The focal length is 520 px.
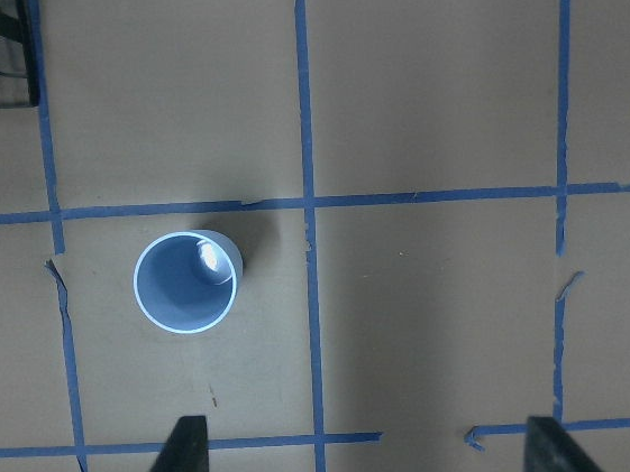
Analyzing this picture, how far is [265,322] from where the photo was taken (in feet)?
1.68

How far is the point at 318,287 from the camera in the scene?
50.6 cm

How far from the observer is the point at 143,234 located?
19.72 inches

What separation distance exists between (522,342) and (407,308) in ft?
0.40

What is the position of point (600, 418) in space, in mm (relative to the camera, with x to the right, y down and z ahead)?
(289, 185, 520)

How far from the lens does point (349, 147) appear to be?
490 millimetres

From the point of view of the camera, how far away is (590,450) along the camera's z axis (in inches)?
20.63

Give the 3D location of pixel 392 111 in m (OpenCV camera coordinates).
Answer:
(0.072, -0.116, 0.486)

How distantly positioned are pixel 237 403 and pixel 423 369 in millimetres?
189

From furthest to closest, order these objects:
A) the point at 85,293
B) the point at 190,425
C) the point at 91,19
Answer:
the point at 85,293 → the point at 91,19 → the point at 190,425

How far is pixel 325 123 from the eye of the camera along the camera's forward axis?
48.8 centimetres

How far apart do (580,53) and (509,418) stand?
1.181 ft

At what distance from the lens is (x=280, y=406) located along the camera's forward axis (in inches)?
20.47

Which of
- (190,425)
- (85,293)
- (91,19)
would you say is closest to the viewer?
(190,425)

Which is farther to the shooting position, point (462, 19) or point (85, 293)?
point (85, 293)

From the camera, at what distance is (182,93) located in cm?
48.5

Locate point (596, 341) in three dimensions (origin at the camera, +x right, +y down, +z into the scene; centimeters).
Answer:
(27.9, 10.5, 51.1)

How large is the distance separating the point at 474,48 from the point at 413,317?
26.0 cm

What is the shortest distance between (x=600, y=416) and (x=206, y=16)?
0.55 metres

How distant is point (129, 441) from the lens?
524 mm

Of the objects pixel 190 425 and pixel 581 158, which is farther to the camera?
pixel 581 158

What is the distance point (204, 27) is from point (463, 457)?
0.49m
